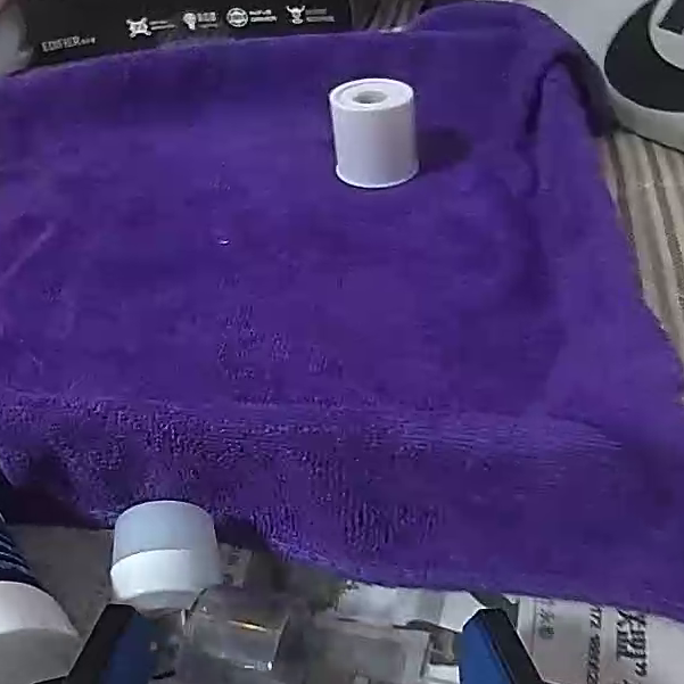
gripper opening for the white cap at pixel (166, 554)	22 millimetres
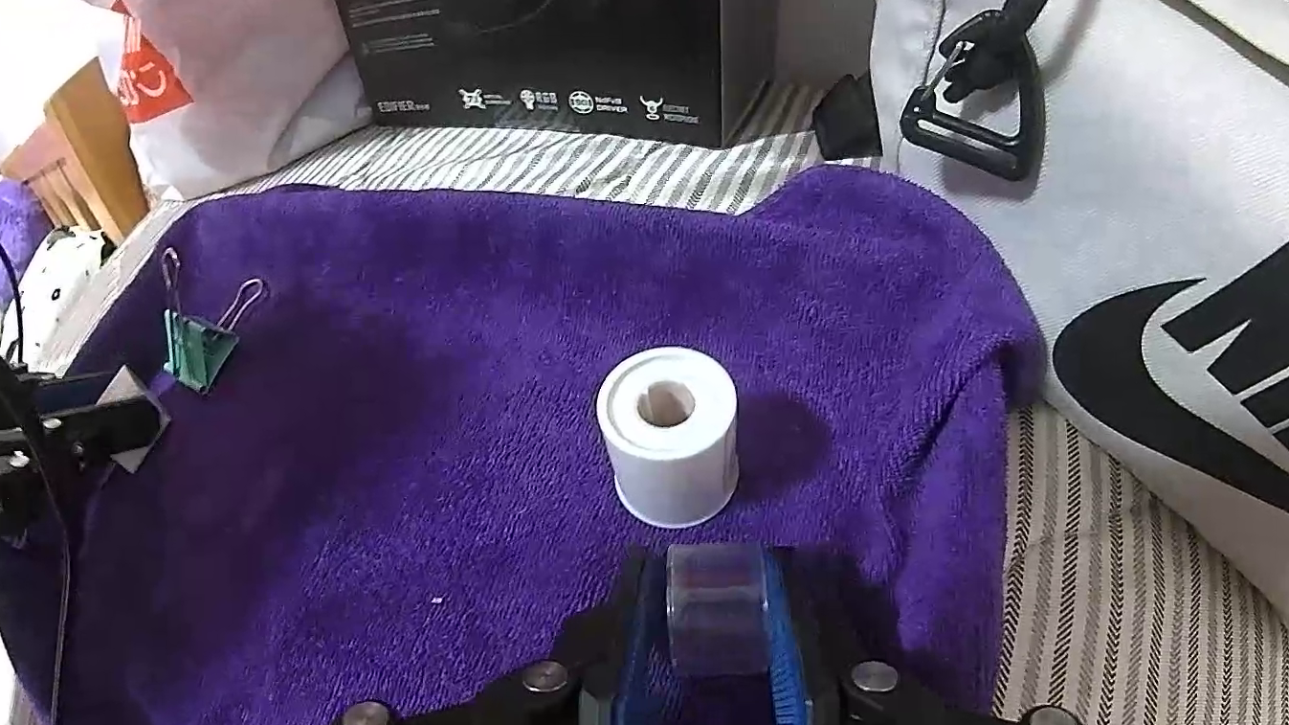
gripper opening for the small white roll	26 millimetres
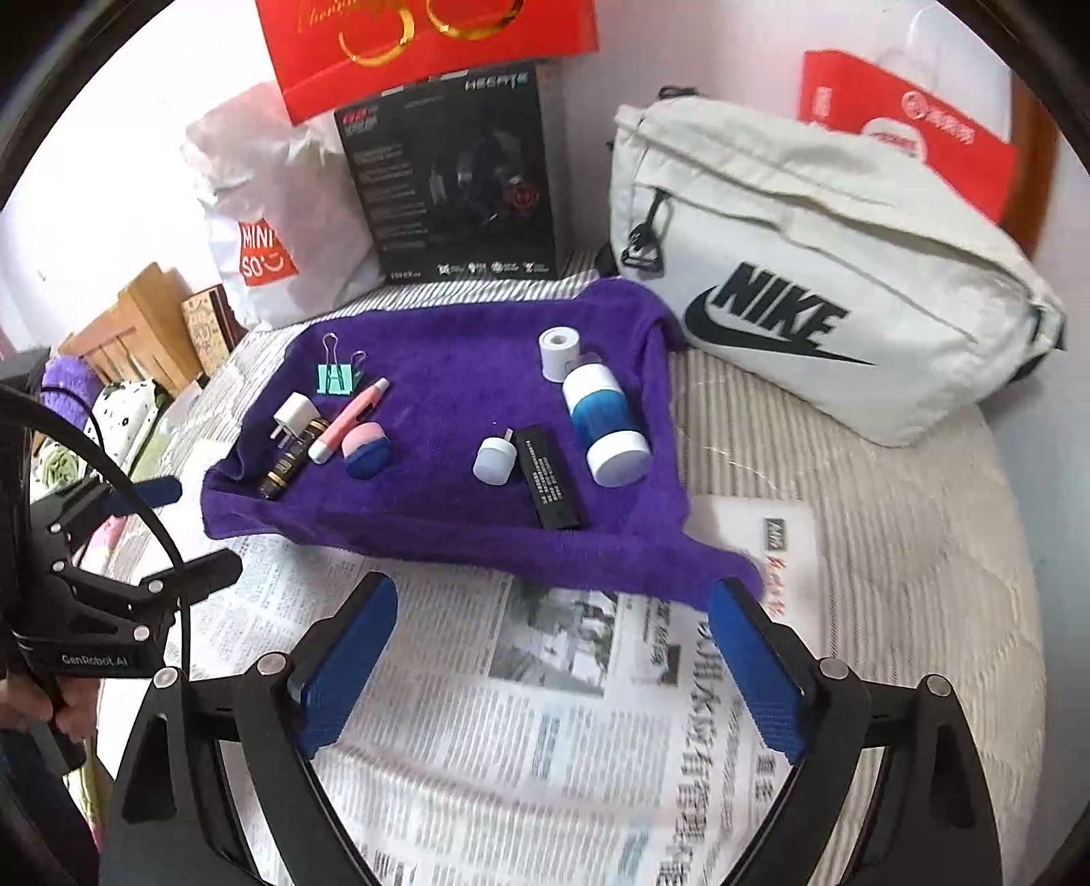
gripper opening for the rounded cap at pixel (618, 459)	35 millimetres
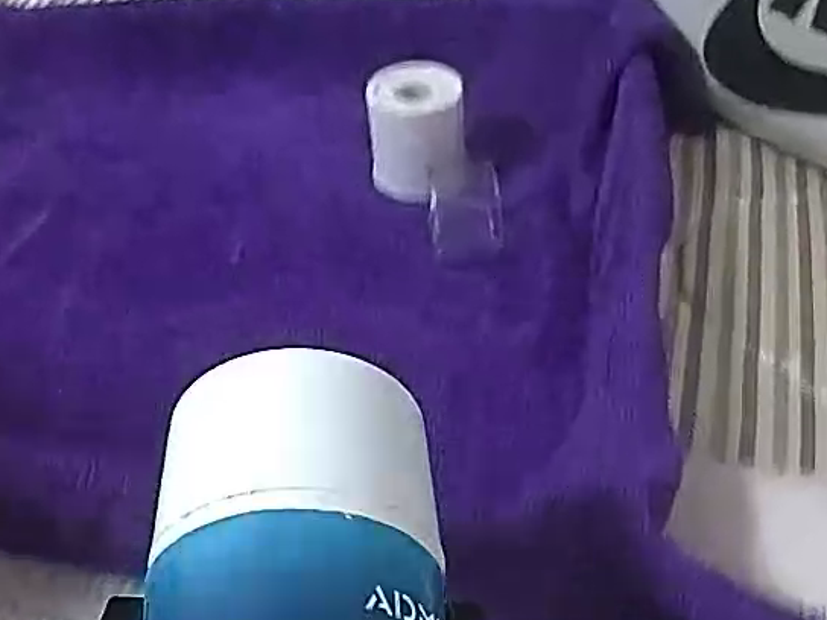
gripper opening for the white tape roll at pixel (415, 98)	28 millimetres
